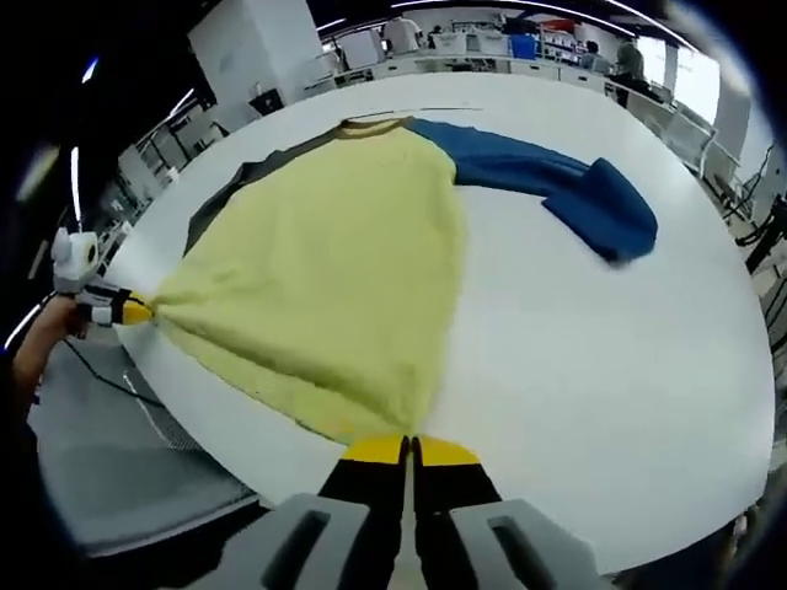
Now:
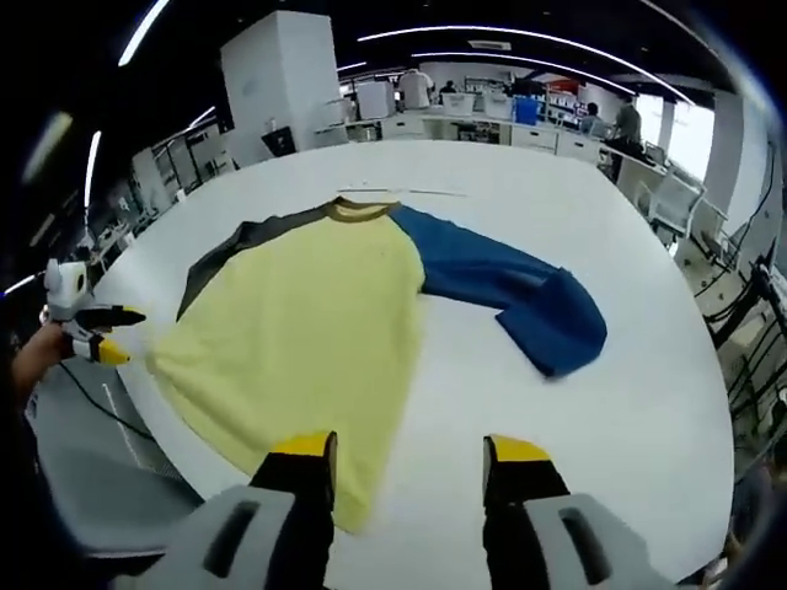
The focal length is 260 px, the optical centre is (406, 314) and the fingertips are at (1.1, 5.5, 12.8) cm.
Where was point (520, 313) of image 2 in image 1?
[566, 199]
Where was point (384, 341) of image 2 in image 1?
[421, 231]
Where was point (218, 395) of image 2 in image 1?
[235, 325]
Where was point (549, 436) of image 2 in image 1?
[625, 320]
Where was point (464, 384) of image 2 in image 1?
[522, 267]
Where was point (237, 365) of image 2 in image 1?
[255, 290]
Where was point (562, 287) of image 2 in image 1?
[604, 175]
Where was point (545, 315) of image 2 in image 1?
[593, 201]
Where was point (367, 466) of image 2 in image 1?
[419, 367]
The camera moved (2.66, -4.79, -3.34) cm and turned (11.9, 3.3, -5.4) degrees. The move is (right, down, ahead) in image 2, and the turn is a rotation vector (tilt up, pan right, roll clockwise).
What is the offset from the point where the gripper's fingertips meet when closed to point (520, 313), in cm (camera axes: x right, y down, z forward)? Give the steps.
Same point in image 1: (566, 199)
Lens distortion: too large to triangulate
Depth ~ 24.5 cm
Right of the camera ~ 11.5 cm
Down from the camera ~ -0.1 cm
From the fingertips = (right, down, depth) - fingertips = (11.5, -0.1, 24.5) - (1.1, 5.5, 12.8) = (10.4, -5.6, 11.7) cm
Would the fingertips close on that exact spot? no
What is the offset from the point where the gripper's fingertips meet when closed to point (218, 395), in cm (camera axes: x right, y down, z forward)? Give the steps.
Same point in image 1: (235, 325)
Lens distortion: too large to triangulate
Depth ~ 20.1 cm
Right of the camera ~ -18.9 cm
Down from the camera ~ 8.1 cm
From the fingertips = (right, down, depth) - fingertips = (-18.9, 8.1, 20.1) - (1.1, 5.5, 12.8) = (-20.0, 2.6, 7.3) cm
Would the fingertips close on that exact spot? no
